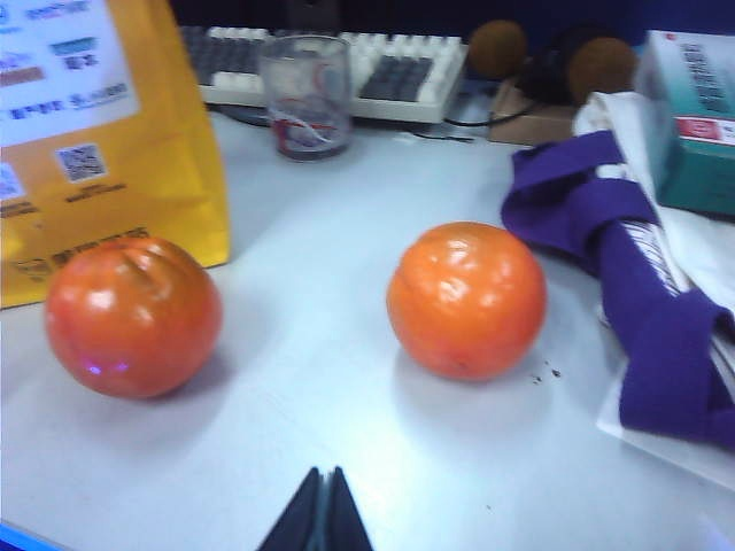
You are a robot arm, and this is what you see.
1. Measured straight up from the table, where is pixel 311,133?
27 millimeters
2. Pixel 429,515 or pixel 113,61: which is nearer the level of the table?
Pixel 429,515
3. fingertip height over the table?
123 millimeters
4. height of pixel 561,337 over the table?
0 millimeters
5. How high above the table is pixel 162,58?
135 millimeters
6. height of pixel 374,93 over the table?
38 millimeters
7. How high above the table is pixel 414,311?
52 millimeters
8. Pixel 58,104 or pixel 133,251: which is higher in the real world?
Pixel 58,104
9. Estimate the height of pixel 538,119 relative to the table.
25 millimeters
